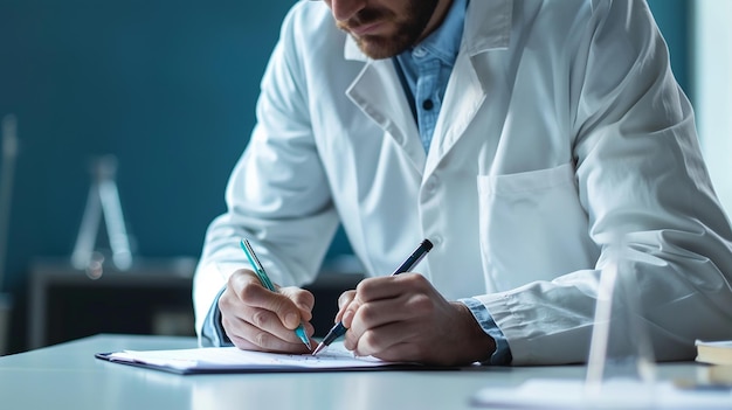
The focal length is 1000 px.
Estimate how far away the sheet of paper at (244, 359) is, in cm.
119.5
